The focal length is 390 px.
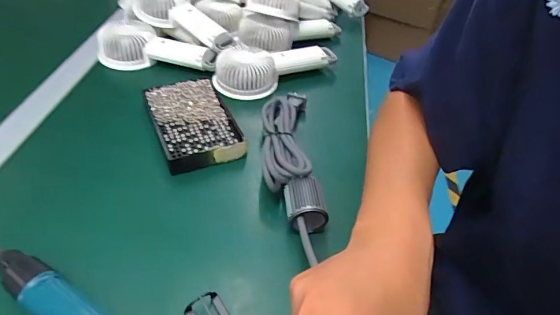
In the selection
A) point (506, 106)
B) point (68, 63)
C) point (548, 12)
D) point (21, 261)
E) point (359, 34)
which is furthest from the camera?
point (359, 34)

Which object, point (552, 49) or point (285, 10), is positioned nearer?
point (552, 49)

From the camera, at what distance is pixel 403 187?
320 millimetres

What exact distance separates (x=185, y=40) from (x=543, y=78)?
0.47 m

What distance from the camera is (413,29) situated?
5.671 ft

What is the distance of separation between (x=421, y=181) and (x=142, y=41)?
0.43 metres

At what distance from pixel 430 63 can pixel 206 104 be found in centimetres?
27.2

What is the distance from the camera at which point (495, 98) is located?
275mm

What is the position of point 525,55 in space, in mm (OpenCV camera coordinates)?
(151, -63, 239)

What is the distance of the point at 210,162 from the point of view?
1.421 ft

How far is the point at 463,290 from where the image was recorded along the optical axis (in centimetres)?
38.0

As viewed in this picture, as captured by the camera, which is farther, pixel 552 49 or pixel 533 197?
pixel 533 197

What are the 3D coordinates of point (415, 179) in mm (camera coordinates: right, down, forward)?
(114, 19, 325)

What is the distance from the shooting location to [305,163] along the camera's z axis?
39.3cm

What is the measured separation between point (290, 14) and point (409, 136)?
0.32 m

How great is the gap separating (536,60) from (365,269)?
16.4 centimetres

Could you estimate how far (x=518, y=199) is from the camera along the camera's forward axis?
0.947 feet

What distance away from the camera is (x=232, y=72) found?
0.52 meters

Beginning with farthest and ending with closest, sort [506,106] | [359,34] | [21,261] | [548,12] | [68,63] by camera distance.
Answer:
[359,34] → [68,63] → [21,261] → [506,106] → [548,12]

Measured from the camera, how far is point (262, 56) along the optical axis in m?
0.54

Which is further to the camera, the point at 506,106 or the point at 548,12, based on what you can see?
the point at 506,106

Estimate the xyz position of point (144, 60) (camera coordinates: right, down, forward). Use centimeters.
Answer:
(-19.4, -13.9, 55.6)

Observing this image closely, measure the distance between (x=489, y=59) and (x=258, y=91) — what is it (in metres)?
0.32
